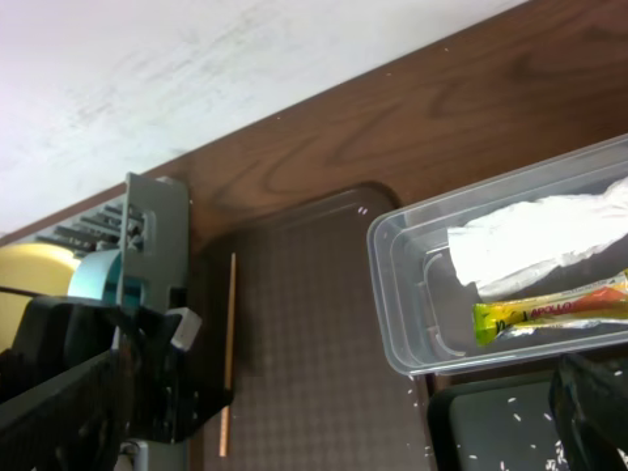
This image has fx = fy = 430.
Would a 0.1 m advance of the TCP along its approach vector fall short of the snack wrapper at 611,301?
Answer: yes
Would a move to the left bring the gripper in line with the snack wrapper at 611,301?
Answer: no
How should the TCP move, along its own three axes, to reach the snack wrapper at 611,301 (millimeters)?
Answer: right 217 mm; down 116 mm; forward 212 mm
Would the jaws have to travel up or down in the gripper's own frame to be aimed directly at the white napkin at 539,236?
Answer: down
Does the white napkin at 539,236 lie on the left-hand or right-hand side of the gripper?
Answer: right
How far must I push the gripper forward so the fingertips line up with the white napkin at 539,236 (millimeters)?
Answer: 261 mm
